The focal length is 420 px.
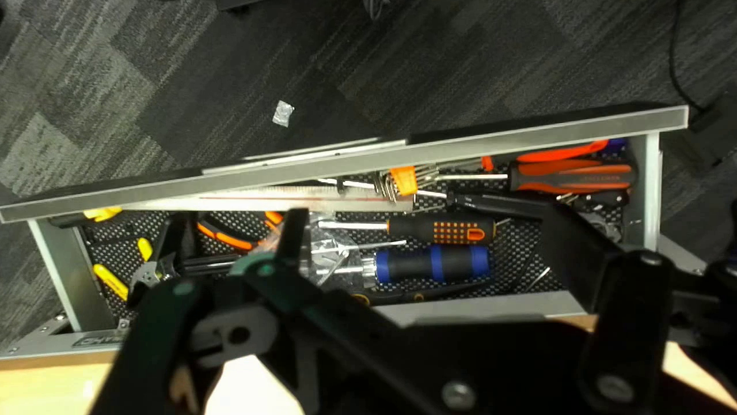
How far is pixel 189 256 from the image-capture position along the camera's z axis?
47.5 centimetres

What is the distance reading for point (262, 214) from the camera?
0.459m

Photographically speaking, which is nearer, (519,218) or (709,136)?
(519,218)

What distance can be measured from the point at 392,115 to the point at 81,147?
40.30 inches

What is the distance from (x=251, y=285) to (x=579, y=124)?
33.5 centimetres

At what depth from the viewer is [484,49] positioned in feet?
3.649

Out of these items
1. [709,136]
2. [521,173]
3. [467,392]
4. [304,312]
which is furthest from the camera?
[709,136]

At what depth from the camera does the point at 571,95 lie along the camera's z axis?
3.641ft

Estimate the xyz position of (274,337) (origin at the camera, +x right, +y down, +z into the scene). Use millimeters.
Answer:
(-26, 35, 116)

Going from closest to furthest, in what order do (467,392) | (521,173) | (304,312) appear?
(467,392)
(304,312)
(521,173)

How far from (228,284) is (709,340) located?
0.132m

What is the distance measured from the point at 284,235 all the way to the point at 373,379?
66mm

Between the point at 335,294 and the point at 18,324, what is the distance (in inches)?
82.63

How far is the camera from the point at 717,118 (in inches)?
42.05

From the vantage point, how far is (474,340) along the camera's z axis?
8.6cm

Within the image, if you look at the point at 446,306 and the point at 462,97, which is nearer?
the point at 446,306

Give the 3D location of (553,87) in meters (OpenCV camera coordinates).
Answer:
(0.483, -0.320, 1.110)

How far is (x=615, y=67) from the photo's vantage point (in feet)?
3.525

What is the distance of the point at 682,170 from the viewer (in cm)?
112.2

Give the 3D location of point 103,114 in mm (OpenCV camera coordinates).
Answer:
(-838, -299, 1337)

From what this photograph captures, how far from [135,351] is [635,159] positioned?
0.432 metres

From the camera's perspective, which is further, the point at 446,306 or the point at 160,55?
the point at 160,55

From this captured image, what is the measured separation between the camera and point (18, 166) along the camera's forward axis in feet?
4.702
